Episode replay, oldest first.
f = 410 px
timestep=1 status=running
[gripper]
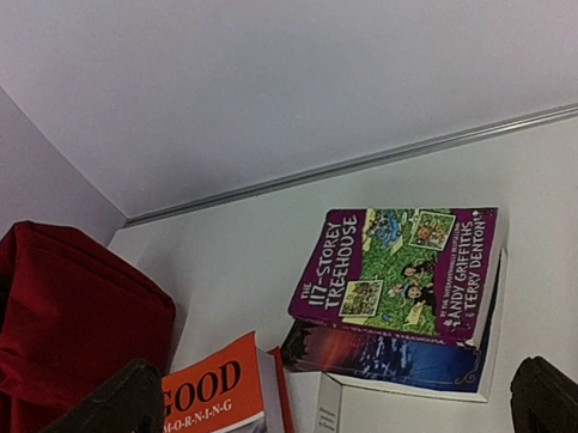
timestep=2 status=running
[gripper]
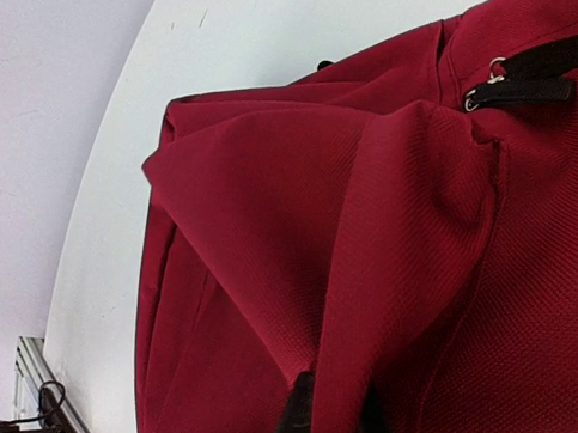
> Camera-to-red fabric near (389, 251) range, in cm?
10.4
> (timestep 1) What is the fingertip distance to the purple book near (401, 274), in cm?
28.7
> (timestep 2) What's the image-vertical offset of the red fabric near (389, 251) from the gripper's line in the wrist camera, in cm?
up by 2.5
